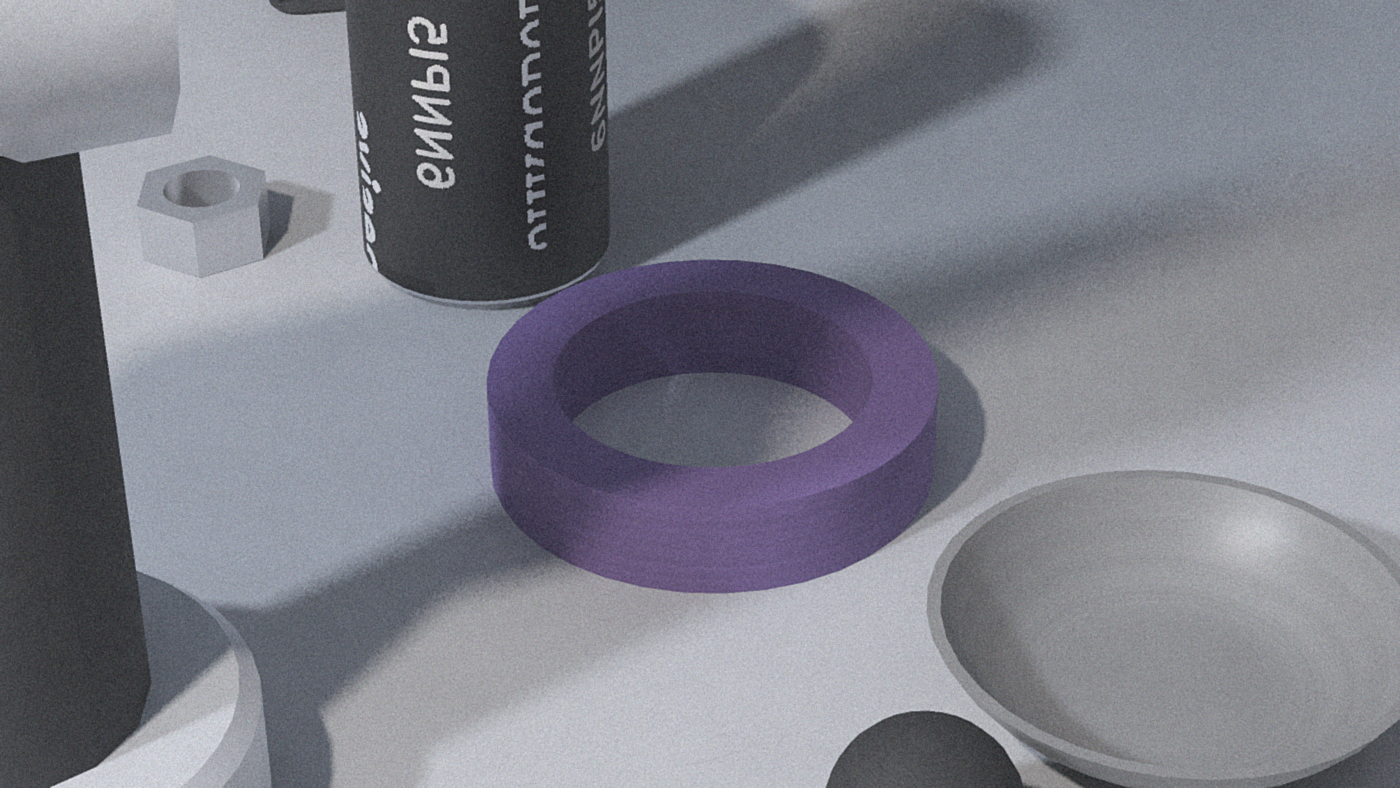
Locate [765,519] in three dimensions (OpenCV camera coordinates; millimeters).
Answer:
(15, 28, 645)

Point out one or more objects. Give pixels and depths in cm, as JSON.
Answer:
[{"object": "bowl", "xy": [1172, 629], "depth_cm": 63.8}]

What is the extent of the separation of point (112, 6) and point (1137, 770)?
250 millimetres

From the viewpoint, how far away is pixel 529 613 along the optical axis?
0.650 meters

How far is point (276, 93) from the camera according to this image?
0.858 metres

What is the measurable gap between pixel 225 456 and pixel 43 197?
8.42 inches

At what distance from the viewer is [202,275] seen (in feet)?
2.526

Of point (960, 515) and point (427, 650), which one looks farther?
point (960, 515)

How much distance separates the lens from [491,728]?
0.616m

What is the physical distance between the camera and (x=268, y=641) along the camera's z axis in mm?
641

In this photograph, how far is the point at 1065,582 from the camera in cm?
64.6

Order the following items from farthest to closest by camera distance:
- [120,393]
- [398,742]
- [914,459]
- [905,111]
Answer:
[905,111] > [120,393] > [914,459] > [398,742]

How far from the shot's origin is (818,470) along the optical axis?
0.654 m

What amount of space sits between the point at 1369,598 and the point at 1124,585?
0.179 ft

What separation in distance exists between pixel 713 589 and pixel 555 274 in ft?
0.429

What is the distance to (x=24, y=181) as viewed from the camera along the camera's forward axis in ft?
1.597

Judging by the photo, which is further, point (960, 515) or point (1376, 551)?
point (960, 515)

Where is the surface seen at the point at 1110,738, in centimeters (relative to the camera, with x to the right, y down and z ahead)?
(8.6, 7.2, 60.7)
